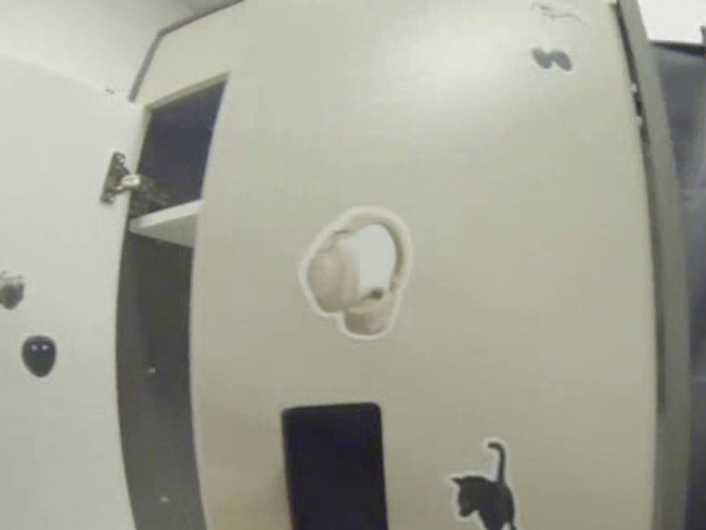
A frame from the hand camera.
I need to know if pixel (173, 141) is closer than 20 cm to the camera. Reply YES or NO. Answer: NO
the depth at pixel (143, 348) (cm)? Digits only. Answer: 50.8
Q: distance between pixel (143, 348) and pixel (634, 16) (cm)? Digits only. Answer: 56.5
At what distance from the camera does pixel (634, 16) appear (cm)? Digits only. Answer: 32.4
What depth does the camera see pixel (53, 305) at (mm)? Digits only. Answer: 408
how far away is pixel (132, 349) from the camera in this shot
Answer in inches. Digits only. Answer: 19.4
